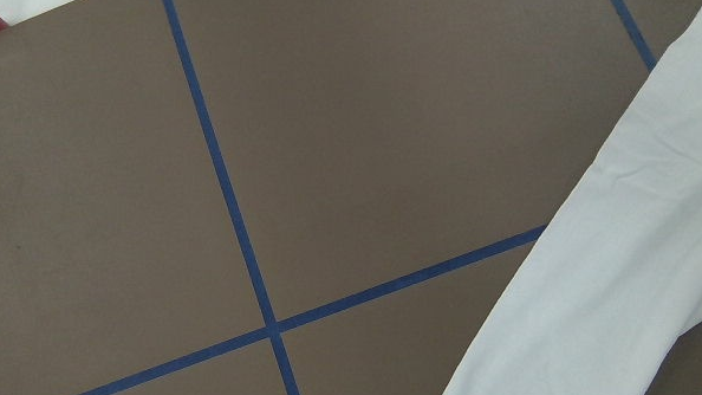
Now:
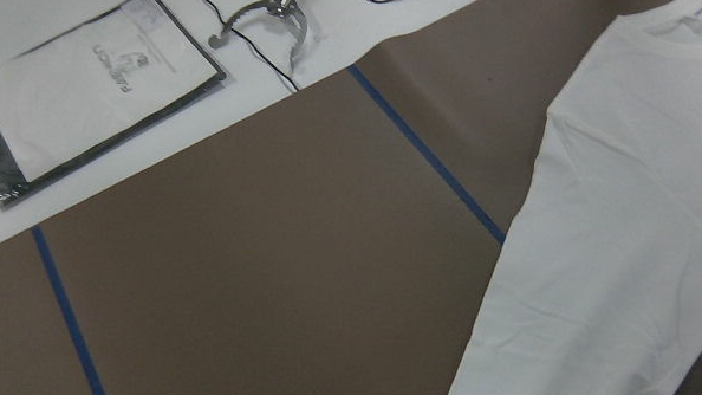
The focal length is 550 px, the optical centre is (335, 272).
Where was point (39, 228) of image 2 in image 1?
out of view
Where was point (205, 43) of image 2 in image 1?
out of view
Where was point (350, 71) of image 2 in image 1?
out of view
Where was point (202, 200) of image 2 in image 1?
out of view
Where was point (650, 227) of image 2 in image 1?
out of view
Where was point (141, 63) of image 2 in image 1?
out of view
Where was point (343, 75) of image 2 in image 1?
out of view
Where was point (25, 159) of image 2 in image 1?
out of view
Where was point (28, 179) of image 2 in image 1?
out of view
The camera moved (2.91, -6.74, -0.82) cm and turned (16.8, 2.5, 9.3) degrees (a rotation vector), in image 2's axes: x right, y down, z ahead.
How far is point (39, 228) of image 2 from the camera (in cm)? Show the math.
Match in image 1: out of view, so can't triangulate
Estimated depth ≈ 58.0 cm
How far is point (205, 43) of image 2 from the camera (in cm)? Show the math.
Match in image 1: out of view, so can't triangulate
Estimated depth ≈ 77.1 cm
